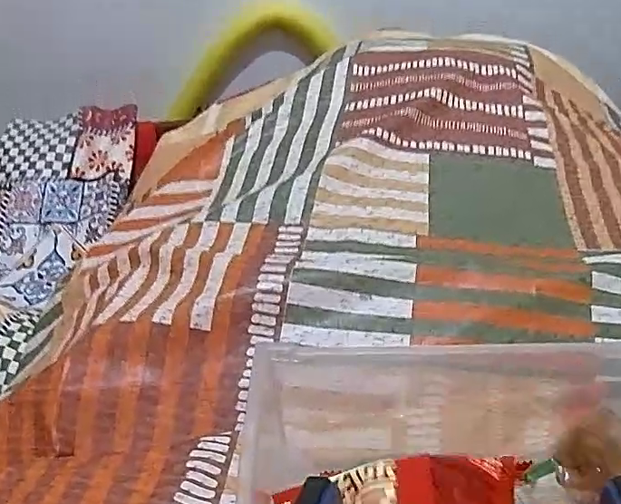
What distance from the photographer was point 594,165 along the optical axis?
0.458 meters

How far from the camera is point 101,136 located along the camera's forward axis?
2.838ft

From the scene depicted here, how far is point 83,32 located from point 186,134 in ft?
2.893

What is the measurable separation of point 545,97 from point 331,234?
1.067 ft

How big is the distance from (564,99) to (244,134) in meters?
0.351

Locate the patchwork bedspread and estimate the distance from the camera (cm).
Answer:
(474,217), 40.5 cm

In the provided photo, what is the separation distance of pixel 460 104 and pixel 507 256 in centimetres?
20.1

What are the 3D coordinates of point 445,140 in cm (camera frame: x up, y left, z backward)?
(9.8, -11.2, -46.9)

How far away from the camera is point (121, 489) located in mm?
233

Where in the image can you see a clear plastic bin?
(383, 380)

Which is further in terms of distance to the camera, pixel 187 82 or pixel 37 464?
pixel 187 82

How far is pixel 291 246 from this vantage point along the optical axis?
0.383 meters

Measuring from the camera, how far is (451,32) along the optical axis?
140.3 centimetres

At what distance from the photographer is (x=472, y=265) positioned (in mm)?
361

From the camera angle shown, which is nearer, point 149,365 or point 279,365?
point 279,365

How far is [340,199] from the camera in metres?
0.419

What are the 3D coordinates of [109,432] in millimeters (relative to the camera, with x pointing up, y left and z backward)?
(-90, 114, -279)

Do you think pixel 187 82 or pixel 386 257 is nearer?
pixel 386 257

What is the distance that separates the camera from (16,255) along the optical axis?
0.774 meters
